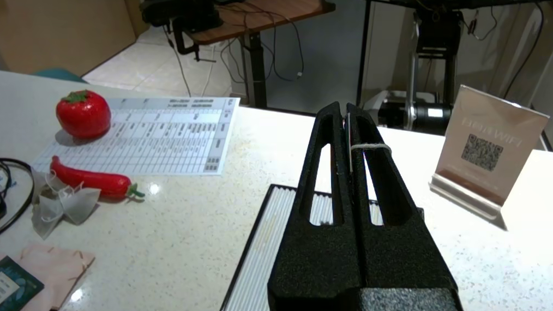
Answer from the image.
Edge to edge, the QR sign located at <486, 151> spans 1.7 inches.
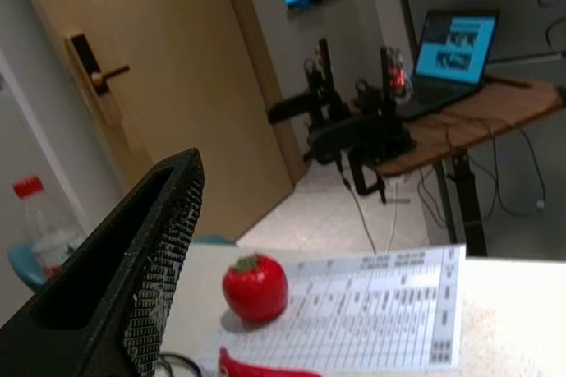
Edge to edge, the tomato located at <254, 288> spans 2.8 inches.
